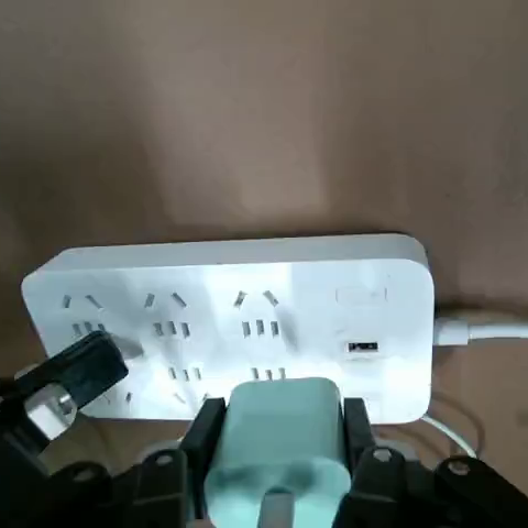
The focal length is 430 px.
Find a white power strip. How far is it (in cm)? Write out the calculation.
Location: (205, 318)
Endpoints: (36, 328), (432, 328)
Span in the image = 432 - 36 = 396 px
Physical span ≈ 18.0 cm
Distance from the camera = focal length · physical span / span in the image = 430 · 18.0 / 396 = 19.5 cm
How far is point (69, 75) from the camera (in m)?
0.17
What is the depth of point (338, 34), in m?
0.16
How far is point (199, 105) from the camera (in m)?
0.17
